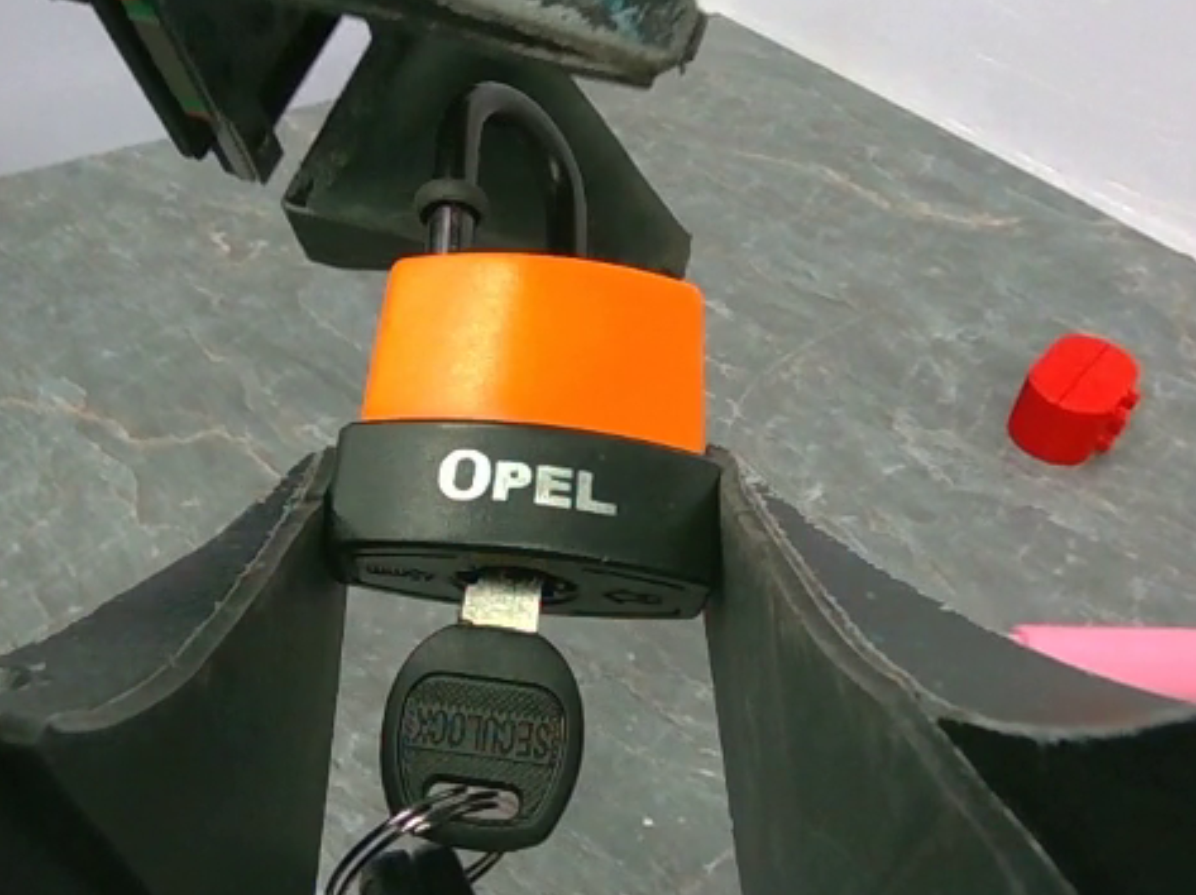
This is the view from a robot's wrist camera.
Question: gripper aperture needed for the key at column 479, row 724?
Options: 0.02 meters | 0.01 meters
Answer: 0.02 meters

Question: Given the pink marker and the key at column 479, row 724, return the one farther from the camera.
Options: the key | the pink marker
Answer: the pink marker

